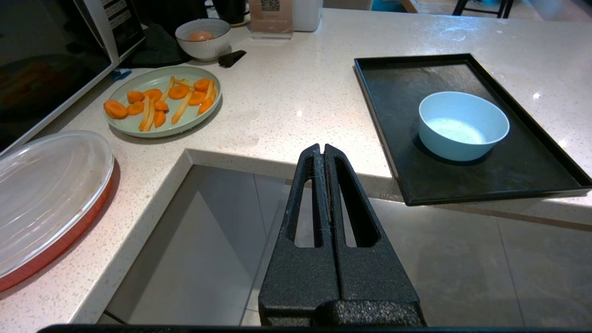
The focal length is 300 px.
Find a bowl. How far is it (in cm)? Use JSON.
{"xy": [463, 125], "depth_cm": 47.4}
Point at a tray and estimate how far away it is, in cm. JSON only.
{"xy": [388, 92], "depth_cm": 54.7}
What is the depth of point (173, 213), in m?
0.490
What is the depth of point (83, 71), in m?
0.513
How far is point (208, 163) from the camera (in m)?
0.481
